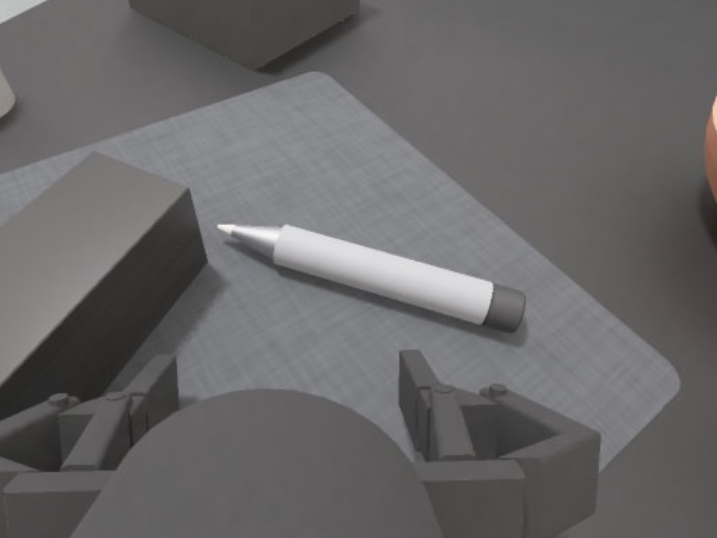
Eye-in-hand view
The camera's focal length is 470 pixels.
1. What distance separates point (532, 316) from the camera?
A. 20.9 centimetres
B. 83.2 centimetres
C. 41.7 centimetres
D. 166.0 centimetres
A. 20.9 centimetres
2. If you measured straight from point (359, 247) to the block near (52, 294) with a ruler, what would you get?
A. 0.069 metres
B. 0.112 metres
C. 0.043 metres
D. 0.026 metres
B. 0.112 metres
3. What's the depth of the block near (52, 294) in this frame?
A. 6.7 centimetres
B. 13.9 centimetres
B. 13.9 centimetres
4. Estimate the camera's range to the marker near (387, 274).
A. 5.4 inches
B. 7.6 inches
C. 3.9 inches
B. 7.6 inches
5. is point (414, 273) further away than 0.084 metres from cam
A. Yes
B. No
A. Yes
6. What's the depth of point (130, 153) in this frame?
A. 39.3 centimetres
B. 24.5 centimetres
B. 24.5 centimetres
